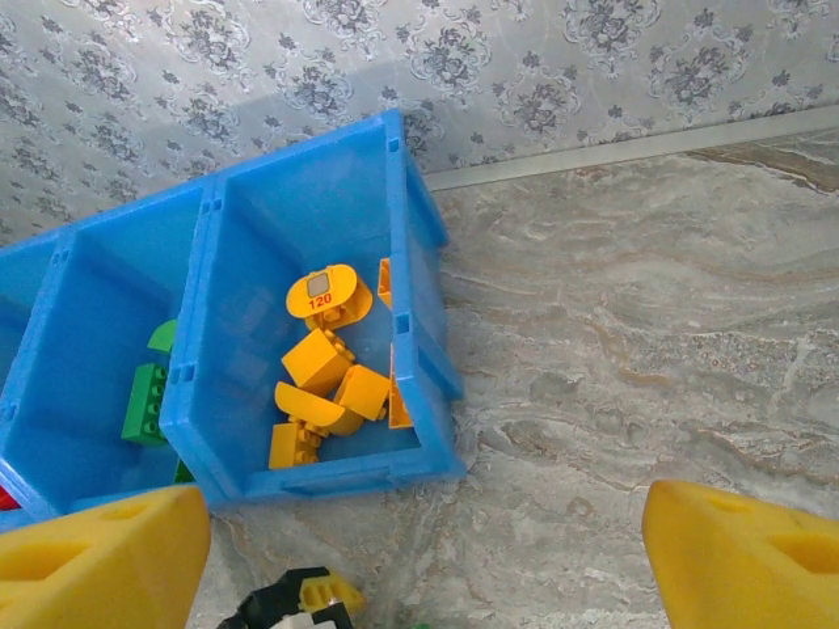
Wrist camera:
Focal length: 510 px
please estimate depth for the green brick at <140, 429> 412 mm
Is the green brick at <140, 429> positioned to the left or right of the gripper in this frame? left
